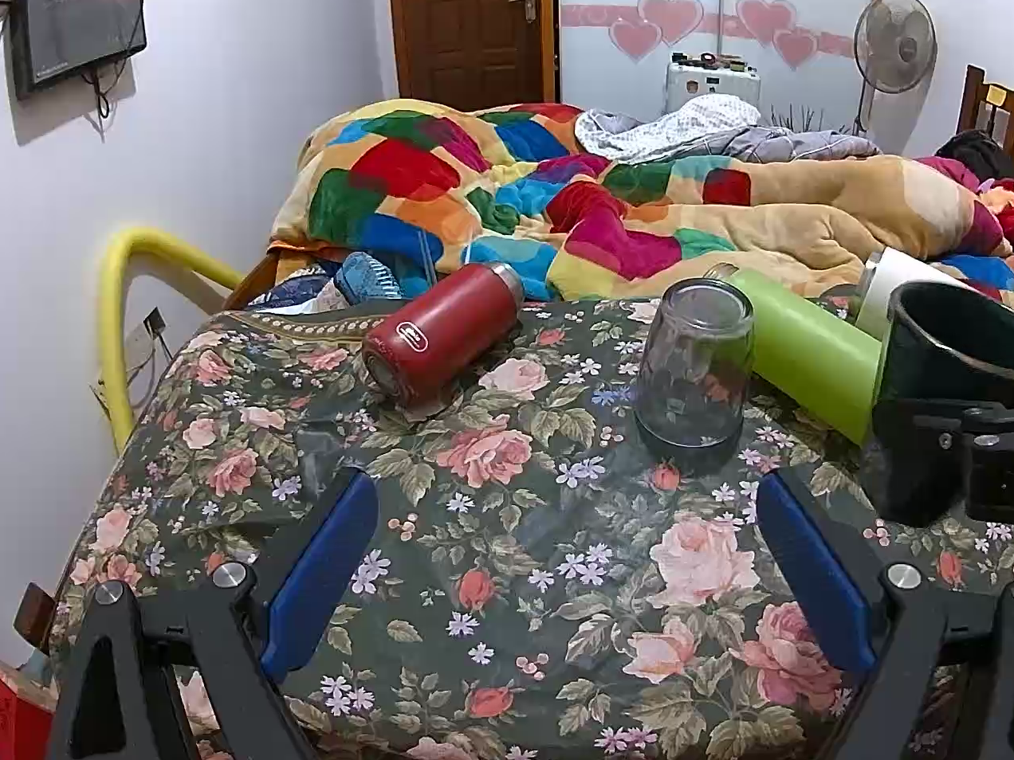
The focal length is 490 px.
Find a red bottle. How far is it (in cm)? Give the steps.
Pixel: (439, 333)
Opposite edges: (418, 297), (474, 358)
Apparent size = sqrt((474 - 418)^2 + (358 - 297)^2) = 83 px
Real size: about 5.8 cm
Distance = focal length * real size / apparent size = 490 * 5.8 / 83 = 34.2 cm
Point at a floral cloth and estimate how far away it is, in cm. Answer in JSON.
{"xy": [567, 632], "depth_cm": 20.5}
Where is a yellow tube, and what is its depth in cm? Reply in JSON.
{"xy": [165, 243], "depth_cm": 94.2}
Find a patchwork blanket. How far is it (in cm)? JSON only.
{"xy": [399, 178], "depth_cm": 68.3}
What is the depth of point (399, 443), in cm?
30.0
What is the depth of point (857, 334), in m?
0.27
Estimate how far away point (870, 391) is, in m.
0.25
